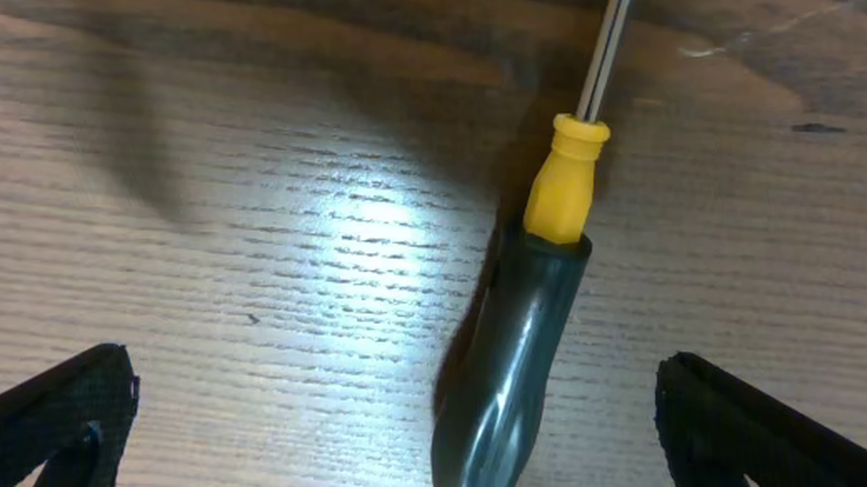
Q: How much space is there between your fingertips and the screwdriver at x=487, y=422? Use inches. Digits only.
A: 1.4
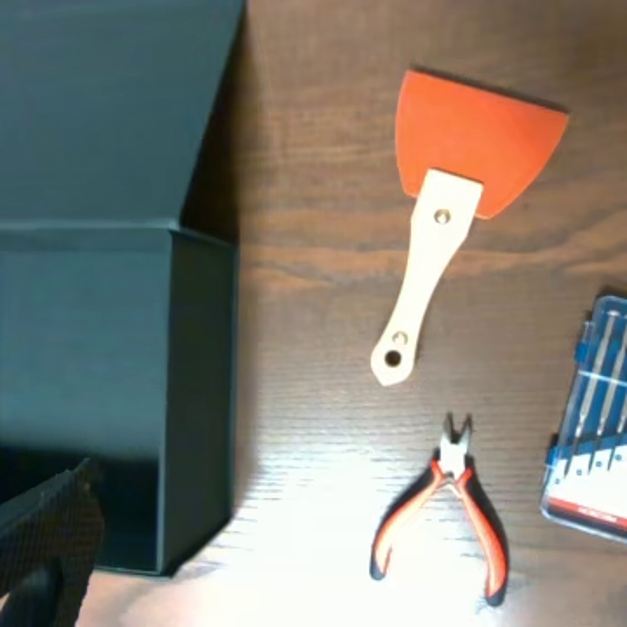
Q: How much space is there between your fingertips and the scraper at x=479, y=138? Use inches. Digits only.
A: 11.0
